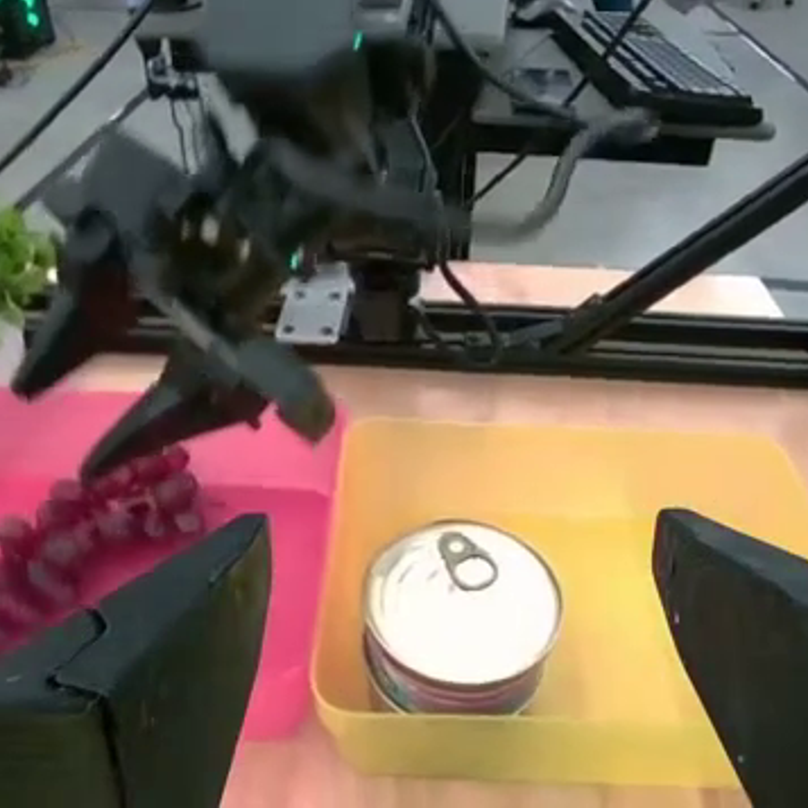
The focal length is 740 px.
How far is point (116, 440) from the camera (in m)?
0.320
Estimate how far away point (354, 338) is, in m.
0.589
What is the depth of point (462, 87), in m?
0.853
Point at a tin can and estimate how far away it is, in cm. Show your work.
Location: (462, 591)
Edges: (365, 617), (560, 617)
Apparent span = 560 - 365 = 195 px
Actual span ~ 8.2 cm
Distance from the camera = focal length * actual span / apparent span = 740 * 8.2 / 195 = 31.1 cm
